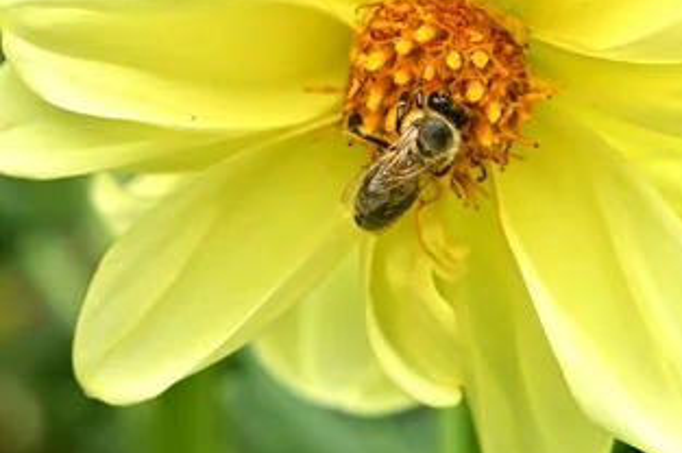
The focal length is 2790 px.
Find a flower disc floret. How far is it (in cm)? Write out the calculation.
Location: (443, 64)
Edge pixels: (360, 11), (530, 140)
Size in the image = sqrt((530 - 360)^2 + (140 - 11)^2) = 213 px
Physical size: about 1.8 cm
Distance from the camera = focal length * physical size / size in the image = 2790 * 1.8 / 213 = 23.6 cm
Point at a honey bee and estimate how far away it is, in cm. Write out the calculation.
Location: (406, 160)
Edge pixels: (358, 223), (452, 99)
Size in the image = sqrt((452 - 358)^2 + (223 - 99)^2) = 156 px
Physical size: about 1.3 cm
Distance from the camera = focal length * physical size / size in the image = 2790 * 1.3 / 156 = 23.2 cm
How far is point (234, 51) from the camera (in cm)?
23.5
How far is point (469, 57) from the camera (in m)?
0.237
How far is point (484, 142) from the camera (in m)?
0.234
